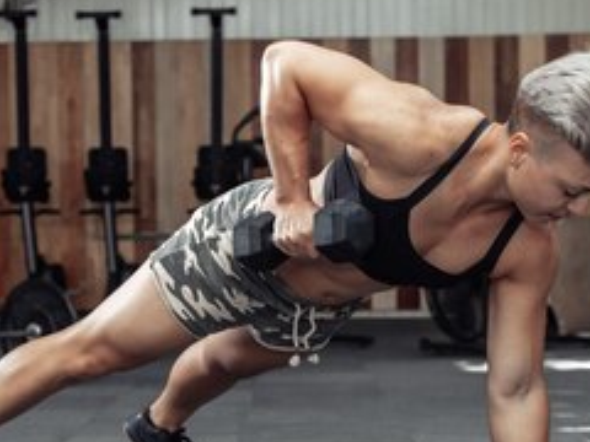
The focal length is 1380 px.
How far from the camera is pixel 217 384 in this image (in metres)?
2.62

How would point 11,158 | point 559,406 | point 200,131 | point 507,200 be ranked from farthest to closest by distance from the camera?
point 200,131 → point 11,158 → point 559,406 → point 507,200

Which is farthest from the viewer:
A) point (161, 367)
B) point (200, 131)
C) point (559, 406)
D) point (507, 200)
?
point (200, 131)

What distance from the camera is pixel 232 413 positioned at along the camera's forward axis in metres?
4.20

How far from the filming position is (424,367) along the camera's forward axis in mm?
5726

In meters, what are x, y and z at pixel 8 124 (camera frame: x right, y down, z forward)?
(-1.99, -0.67, 9.51)

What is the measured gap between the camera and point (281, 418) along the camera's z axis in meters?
4.07

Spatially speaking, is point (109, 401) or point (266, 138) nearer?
point (266, 138)

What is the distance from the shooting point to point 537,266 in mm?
2054

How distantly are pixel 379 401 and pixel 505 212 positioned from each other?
255cm

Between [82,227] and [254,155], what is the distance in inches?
124

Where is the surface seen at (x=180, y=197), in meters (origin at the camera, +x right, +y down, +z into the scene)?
(-0.79, -0.16, 9.52)

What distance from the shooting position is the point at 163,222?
9.58m

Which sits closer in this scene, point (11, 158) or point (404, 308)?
point (11, 158)

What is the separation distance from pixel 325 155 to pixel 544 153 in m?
7.60

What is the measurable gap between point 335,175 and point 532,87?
0.37 metres

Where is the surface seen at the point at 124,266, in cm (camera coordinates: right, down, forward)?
(-96, 26, 773)

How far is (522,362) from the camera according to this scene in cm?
205

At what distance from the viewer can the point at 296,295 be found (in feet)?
7.20

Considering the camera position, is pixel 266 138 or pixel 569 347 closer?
pixel 266 138

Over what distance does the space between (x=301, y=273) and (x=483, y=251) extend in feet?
0.96

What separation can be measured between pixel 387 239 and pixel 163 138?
761cm

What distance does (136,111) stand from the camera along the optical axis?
953 centimetres
